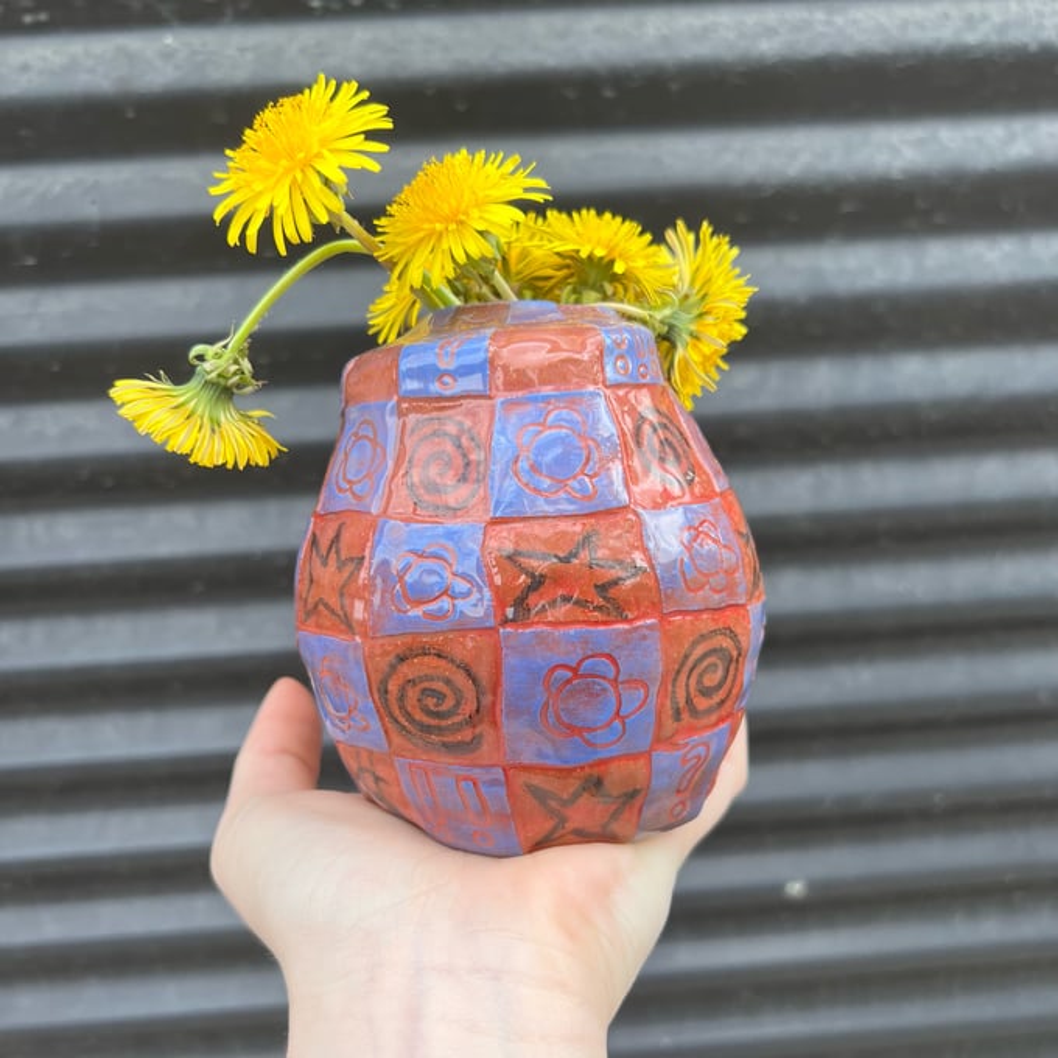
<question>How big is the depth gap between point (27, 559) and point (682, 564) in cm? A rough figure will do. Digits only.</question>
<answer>11</answer>
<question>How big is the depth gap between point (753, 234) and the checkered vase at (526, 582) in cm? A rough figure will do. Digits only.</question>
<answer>11</answer>
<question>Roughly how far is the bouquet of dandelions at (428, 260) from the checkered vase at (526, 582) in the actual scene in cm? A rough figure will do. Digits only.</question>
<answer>6</answer>
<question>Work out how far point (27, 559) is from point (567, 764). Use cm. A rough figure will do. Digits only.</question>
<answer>18</answer>
